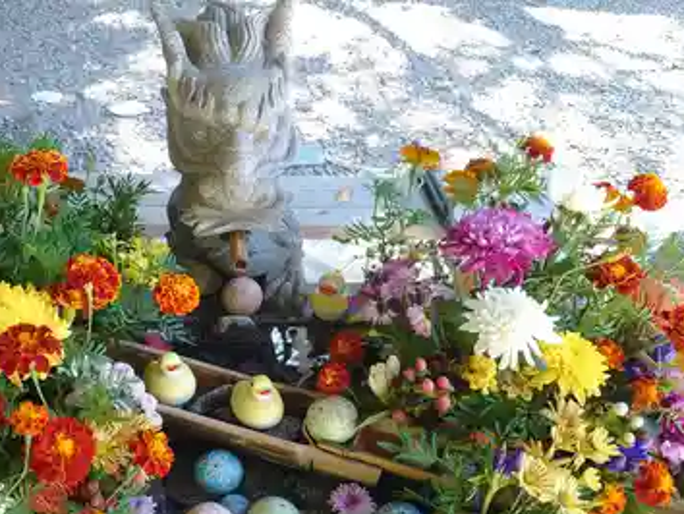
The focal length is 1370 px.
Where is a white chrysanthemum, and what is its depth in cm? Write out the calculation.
Location: (509, 325)
Edge pixels: (466, 306), (559, 341)
Size in pixels = sqrt((559 - 466)^2 + (341 - 306)^2) = 99 px
Real size: about 8.7 cm
Distance from the camera = focal length * real size / size in pixels = 1370 * 8.7 / 99 = 120.4 cm
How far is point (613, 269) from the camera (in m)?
1.29
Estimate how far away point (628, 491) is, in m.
1.26
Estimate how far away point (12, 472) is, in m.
1.19
